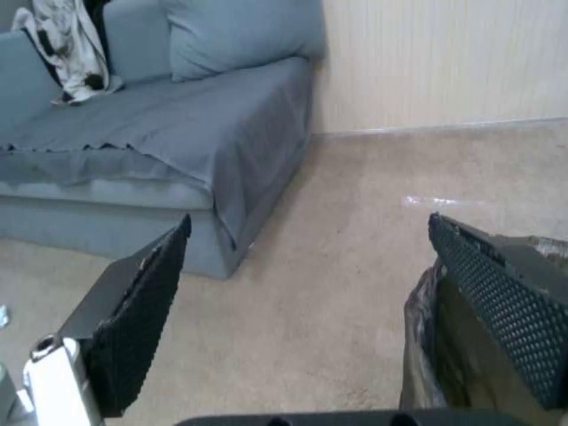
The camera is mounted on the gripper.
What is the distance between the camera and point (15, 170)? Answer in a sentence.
Point (15, 170) has a depth from the camera of 891 mm.
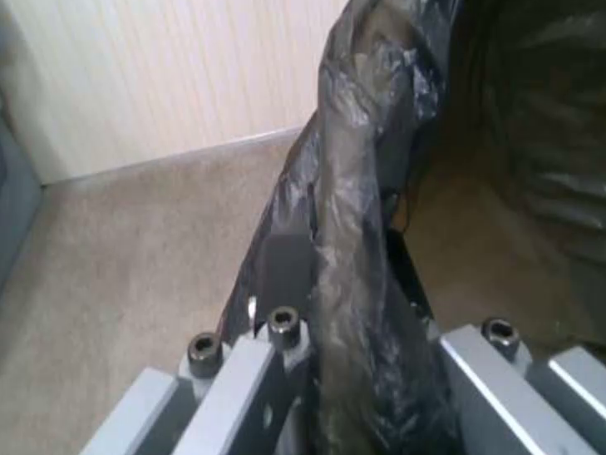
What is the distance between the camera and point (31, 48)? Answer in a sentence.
Point (31, 48) has a depth from the camera of 735 mm.
